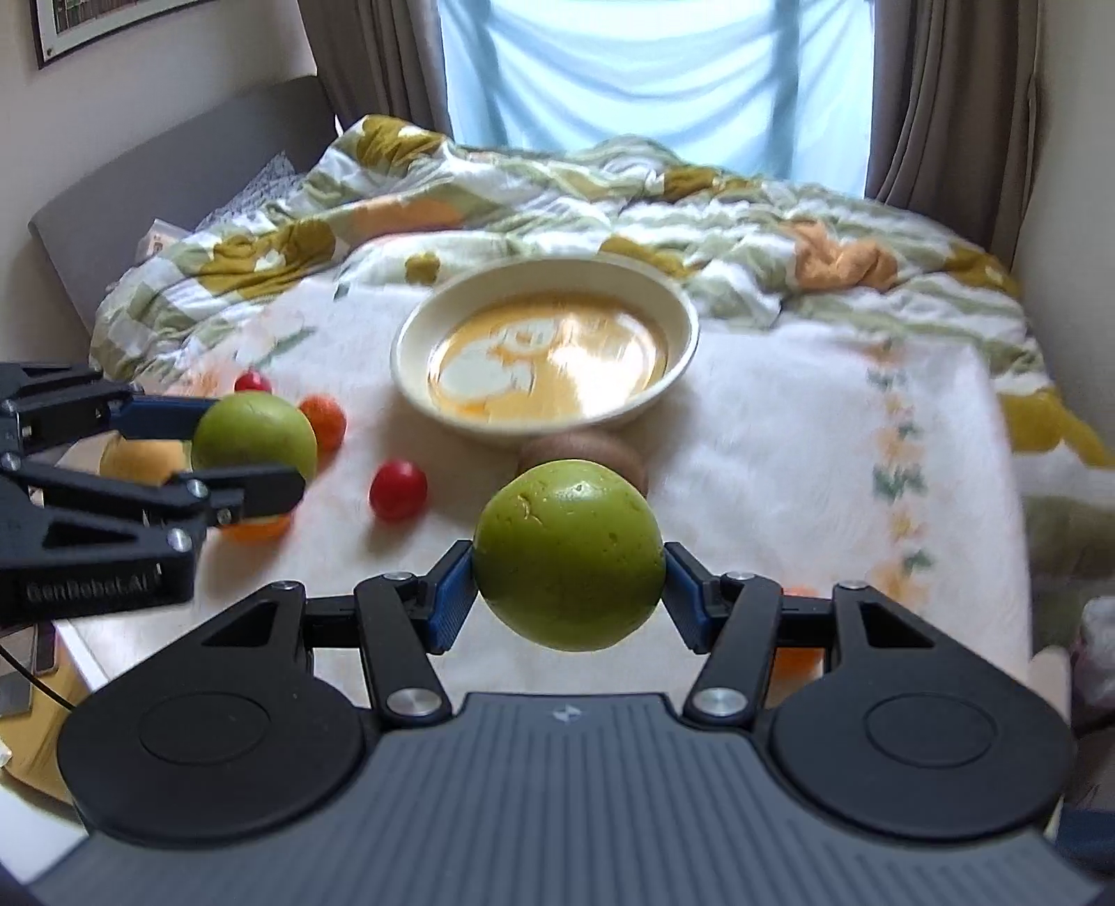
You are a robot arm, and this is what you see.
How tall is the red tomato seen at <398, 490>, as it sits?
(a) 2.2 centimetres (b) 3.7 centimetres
a
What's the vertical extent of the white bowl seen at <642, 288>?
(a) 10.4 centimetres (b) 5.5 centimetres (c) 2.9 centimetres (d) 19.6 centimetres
c
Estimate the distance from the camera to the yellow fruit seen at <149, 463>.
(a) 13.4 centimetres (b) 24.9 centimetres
b
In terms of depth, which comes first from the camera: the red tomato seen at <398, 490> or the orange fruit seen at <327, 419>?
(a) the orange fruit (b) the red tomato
b
